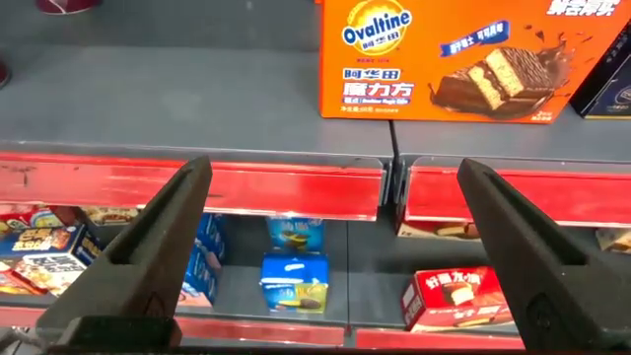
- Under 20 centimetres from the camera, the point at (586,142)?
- no
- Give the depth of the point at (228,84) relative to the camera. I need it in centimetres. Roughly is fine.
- 28 centimetres
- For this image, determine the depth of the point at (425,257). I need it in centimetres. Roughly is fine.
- 62 centimetres
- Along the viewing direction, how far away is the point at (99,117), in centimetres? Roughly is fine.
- 26 centimetres
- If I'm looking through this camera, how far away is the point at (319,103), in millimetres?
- 245 millimetres
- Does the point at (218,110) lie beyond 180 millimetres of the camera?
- yes
